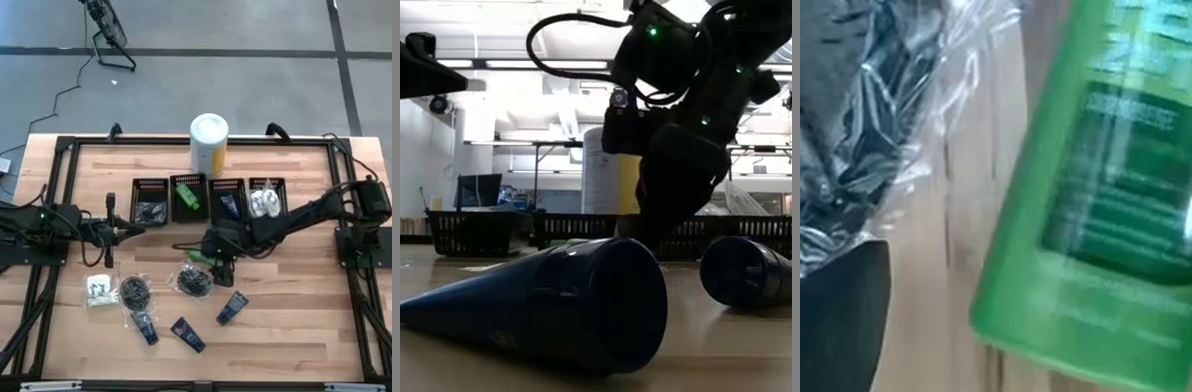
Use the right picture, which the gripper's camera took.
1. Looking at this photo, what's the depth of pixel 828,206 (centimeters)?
Depth: 11.9 centimeters.
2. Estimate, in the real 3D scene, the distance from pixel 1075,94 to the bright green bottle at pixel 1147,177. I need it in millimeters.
My estimate is 18 millimeters.
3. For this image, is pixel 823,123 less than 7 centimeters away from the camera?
Nope.
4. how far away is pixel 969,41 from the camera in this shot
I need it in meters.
Pixel 969,41 sits about 0.123 meters away.
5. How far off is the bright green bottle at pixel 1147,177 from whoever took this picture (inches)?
3.7 inches from the camera.
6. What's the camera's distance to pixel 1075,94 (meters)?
Approximately 0.098 meters.
